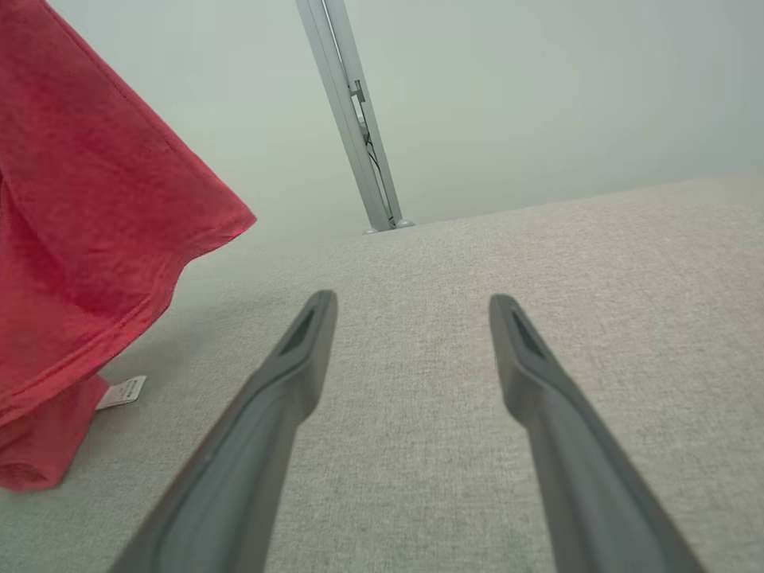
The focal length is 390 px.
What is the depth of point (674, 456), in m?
0.168
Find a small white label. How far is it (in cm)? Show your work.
Location: (123, 392)
Edges: (98, 403), (141, 386)
Apparent span = √((141 − 98)² + (403 − 386)²) = 46 px
Physical span ≈ 3.5 cm
Distance = focal length × physical span ÷ apparent span = 390 × 3.5 ÷ 46 = 29.7 cm
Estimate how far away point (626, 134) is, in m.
0.637
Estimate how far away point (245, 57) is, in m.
0.638
